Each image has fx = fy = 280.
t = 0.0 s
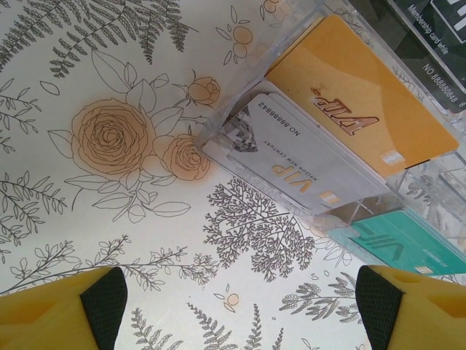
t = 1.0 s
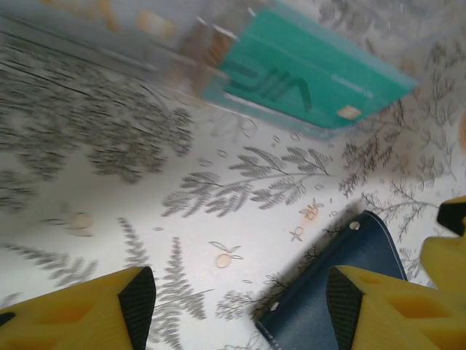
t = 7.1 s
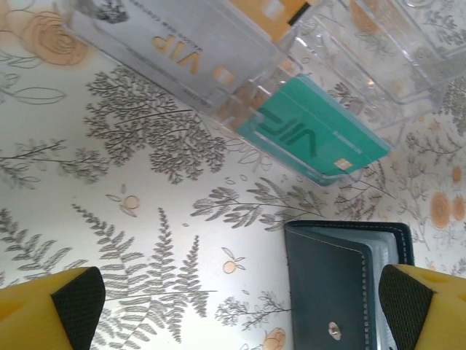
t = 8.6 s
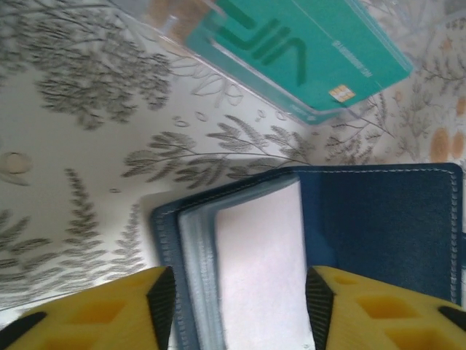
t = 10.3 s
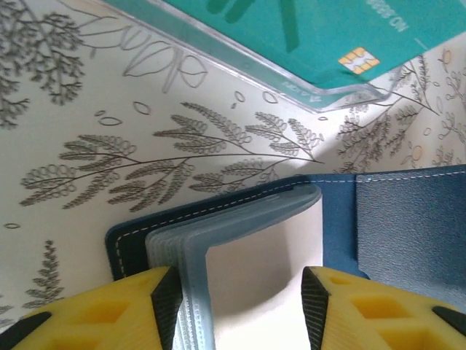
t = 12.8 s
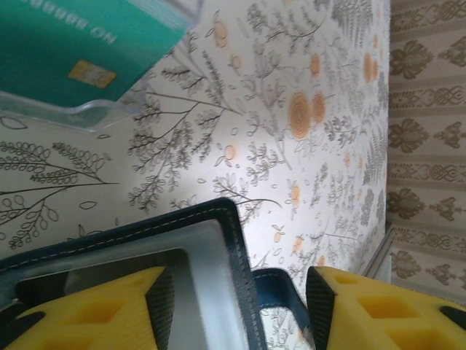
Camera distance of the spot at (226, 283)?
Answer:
3.8 inches.
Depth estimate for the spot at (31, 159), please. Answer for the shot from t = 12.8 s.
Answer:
3.7 inches.
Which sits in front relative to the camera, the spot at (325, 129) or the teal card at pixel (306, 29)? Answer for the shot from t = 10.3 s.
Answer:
The teal card at pixel (306, 29).
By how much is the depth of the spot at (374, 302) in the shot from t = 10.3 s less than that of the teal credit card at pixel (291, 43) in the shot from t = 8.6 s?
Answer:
1.8 inches.
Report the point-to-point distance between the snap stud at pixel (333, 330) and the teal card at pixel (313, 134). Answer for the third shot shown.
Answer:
4.5 inches.
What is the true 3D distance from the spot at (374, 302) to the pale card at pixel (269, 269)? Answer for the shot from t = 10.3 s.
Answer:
1.4 inches.
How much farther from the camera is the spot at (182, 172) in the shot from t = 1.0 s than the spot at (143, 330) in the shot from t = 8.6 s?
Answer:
2.9 inches.
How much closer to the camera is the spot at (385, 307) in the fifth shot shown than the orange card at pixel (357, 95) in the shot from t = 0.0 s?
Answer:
2.1 inches.
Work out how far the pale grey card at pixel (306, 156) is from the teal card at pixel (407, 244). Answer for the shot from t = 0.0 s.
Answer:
3.9 inches.
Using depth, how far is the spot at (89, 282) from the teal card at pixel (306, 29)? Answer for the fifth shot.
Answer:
4.0 inches.
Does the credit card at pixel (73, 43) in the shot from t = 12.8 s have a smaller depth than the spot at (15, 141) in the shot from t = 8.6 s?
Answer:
Yes.
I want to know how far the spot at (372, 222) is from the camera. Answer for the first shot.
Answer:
6.8 inches.
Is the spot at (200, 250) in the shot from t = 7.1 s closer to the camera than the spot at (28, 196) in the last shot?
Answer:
No.
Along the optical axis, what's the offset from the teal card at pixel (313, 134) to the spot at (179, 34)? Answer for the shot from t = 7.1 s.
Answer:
-1.5 inches.
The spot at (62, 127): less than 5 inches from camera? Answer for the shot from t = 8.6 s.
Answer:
Yes.
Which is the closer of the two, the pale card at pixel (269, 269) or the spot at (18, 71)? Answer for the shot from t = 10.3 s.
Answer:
The spot at (18, 71).
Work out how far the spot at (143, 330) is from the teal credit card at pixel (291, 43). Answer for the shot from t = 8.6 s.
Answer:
4.4 inches.
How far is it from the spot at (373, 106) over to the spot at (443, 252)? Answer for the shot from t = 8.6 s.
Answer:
4.5 inches.
